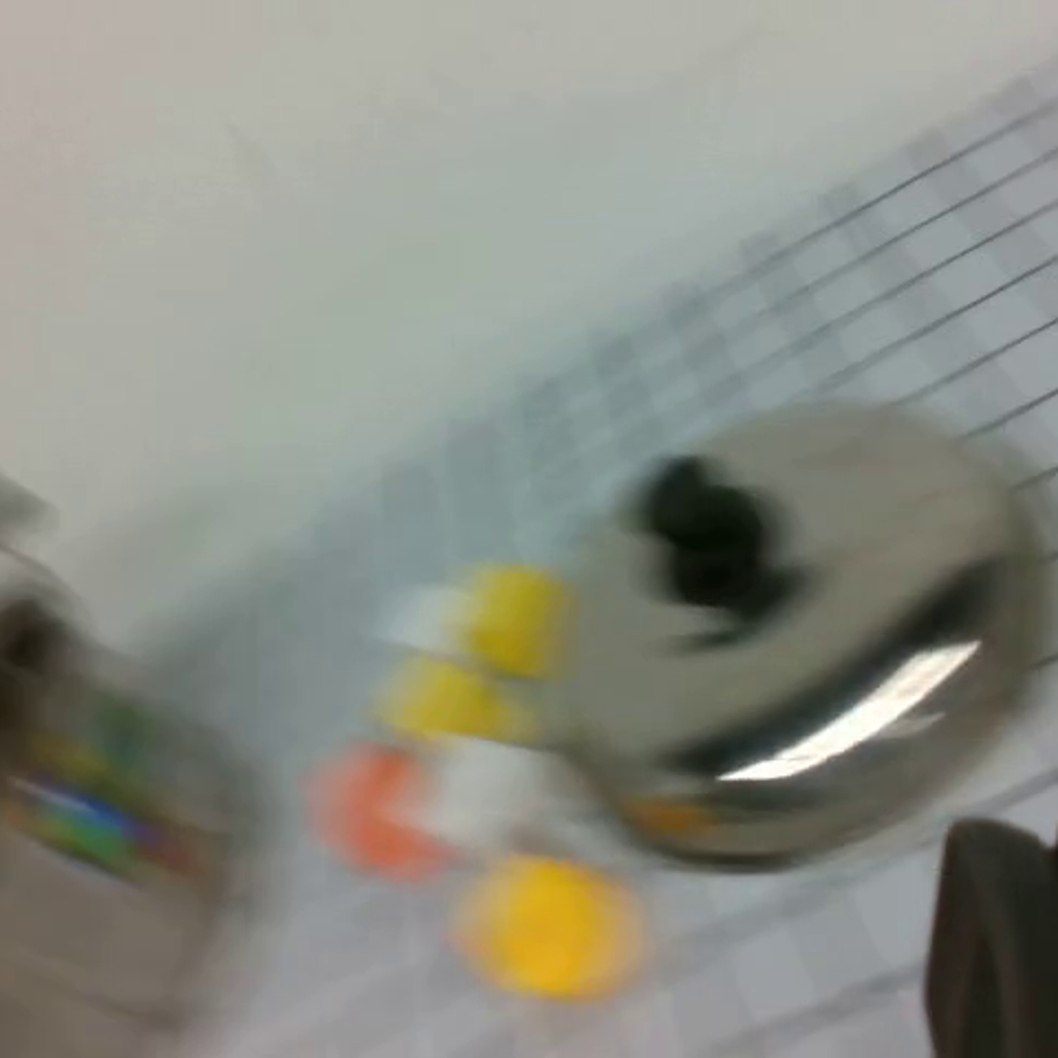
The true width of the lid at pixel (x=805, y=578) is 0.19 metres.
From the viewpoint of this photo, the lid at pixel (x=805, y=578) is 0.51 metres away.
